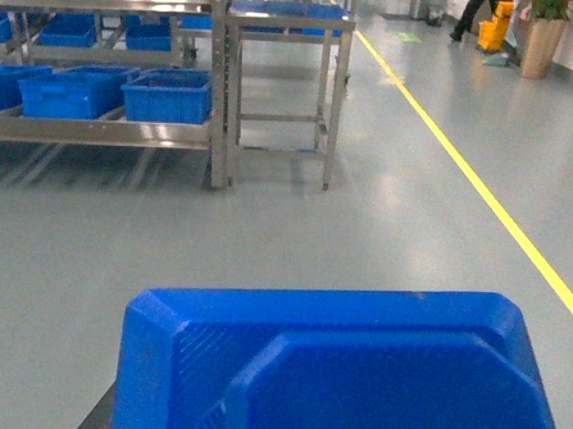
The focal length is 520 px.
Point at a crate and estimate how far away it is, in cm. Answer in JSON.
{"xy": [173, 100], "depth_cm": 218.2}
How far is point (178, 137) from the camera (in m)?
2.220
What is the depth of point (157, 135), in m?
2.219
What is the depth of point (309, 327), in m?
0.063
